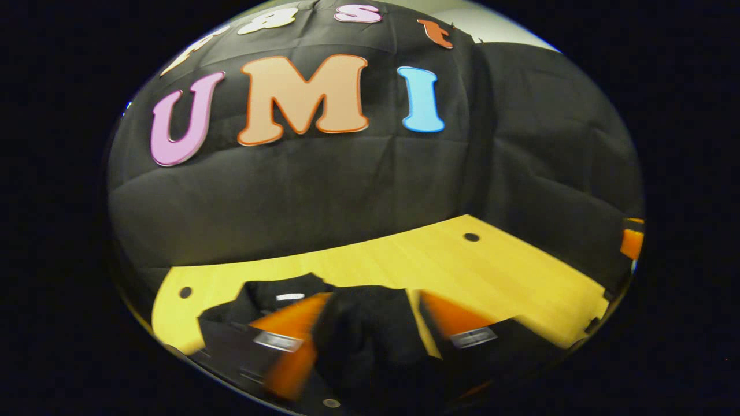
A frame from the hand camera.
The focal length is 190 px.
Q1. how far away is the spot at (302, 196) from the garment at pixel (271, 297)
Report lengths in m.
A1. roughly 0.281 metres

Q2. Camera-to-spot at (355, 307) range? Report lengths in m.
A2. roughly 0.283 metres

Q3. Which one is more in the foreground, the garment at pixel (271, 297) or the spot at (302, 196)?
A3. the garment at pixel (271, 297)

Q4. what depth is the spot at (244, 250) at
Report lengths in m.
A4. roughly 0.415 metres

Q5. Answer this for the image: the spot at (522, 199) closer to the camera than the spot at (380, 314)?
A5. nope

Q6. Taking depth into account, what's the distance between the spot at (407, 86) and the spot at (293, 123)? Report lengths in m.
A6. roughly 0.332 metres

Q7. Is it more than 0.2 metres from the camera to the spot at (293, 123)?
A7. yep

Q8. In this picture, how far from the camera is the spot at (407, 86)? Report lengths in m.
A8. roughly 0.398 metres

